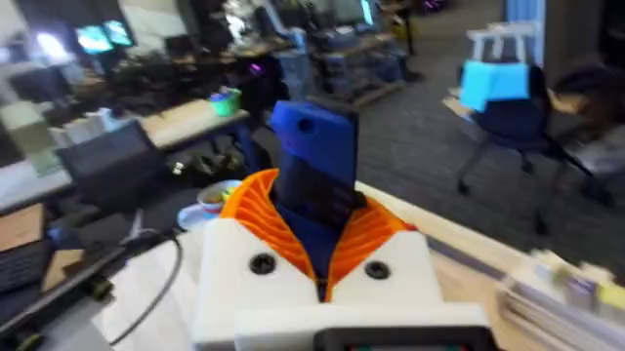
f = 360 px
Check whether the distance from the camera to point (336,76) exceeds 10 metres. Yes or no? No.
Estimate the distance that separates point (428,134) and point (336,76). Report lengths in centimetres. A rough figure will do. 187 centimetres.
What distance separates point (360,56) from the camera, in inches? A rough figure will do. 192 inches.
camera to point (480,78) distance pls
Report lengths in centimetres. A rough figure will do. 178 centimetres.
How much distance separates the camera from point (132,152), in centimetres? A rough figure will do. 208 centimetres.
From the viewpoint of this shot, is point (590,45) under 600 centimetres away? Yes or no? Yes.
